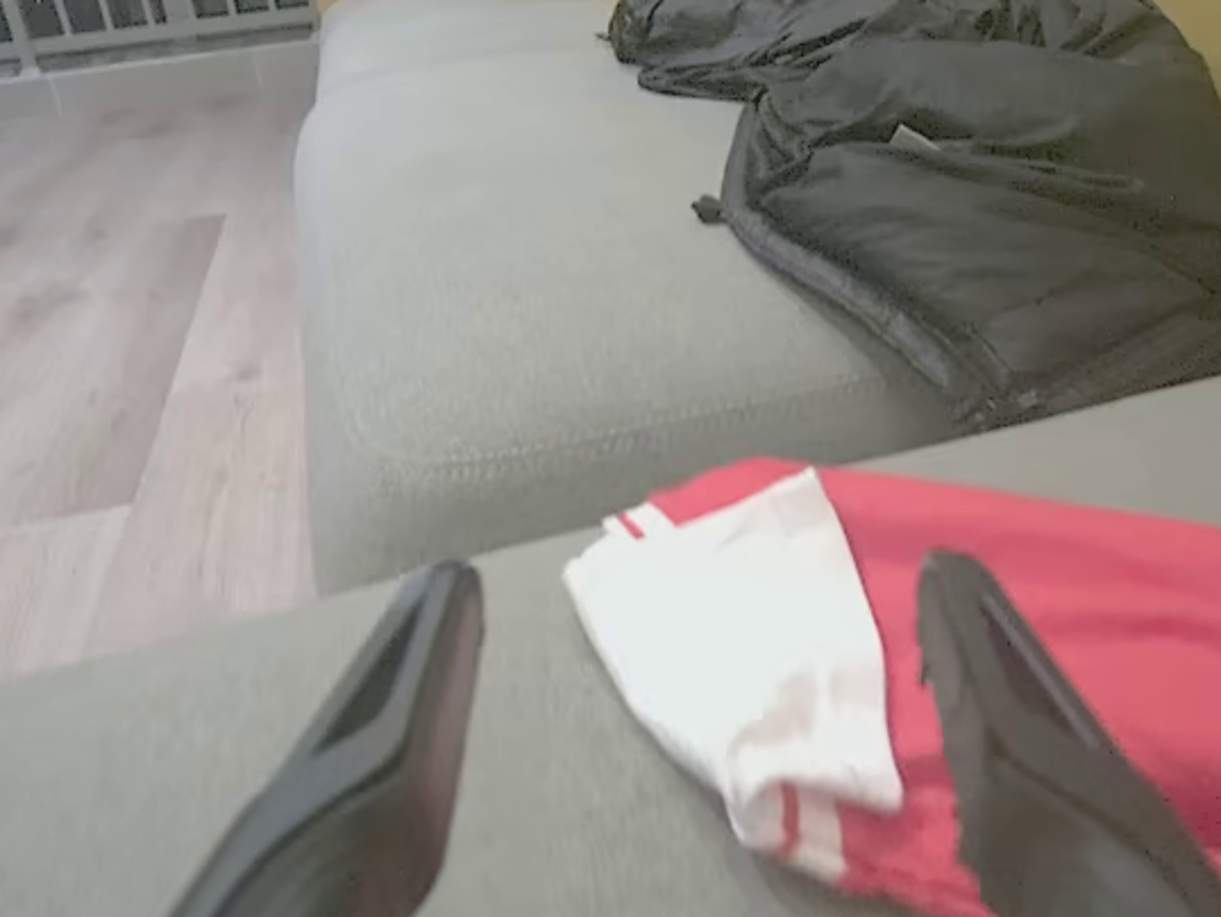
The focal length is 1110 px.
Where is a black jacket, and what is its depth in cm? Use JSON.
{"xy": [988, 182], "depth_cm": 61.6}
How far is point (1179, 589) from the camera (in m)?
0.29
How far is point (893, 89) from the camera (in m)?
0.69
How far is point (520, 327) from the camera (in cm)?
64.4
